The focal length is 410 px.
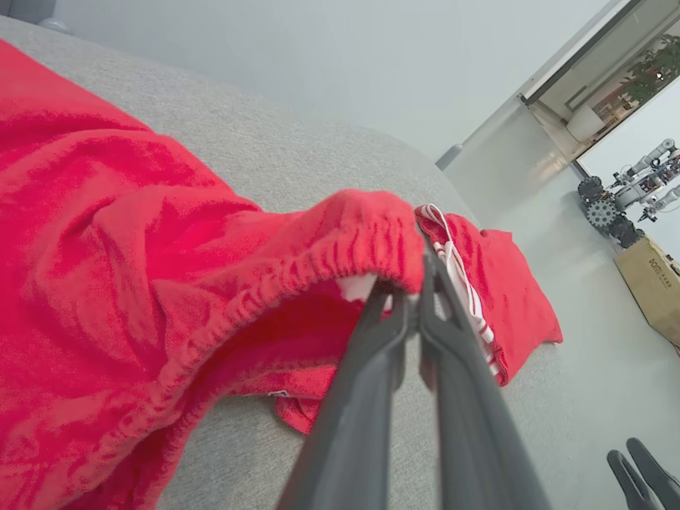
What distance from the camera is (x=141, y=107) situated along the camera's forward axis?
27.9cm

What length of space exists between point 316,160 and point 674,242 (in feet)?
11.090

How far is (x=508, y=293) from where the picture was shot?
0.400 metres

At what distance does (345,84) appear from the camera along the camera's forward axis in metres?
0.789

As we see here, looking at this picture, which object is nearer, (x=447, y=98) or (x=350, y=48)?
(x=350, y=48)

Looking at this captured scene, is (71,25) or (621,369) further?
(621,369)

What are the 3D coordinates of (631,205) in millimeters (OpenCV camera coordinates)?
(2069, -355, 2630)

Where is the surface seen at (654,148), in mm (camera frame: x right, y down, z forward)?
(2409, -824, 2789)

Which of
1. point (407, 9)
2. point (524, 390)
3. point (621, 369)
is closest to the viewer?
point (524, 390)

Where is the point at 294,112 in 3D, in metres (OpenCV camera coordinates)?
(-0.043, -0.141, 0.412)

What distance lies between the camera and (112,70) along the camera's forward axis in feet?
0.932

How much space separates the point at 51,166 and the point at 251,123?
0.625ft

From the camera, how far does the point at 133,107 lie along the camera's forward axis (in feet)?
0.904

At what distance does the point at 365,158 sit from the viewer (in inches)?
17.13

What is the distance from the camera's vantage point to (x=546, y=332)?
0.418 m

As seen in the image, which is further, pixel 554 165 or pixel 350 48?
pixel 554 165

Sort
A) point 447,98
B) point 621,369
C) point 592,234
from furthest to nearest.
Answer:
point 592,234
point 621,369
point 447,98

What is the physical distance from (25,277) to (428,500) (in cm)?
23.4

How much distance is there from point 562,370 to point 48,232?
47.9 centimetres

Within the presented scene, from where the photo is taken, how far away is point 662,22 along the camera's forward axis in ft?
10.909

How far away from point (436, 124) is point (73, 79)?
0.855 metres

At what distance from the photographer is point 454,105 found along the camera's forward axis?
95.2 centimetres

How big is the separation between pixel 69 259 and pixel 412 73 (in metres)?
0.795
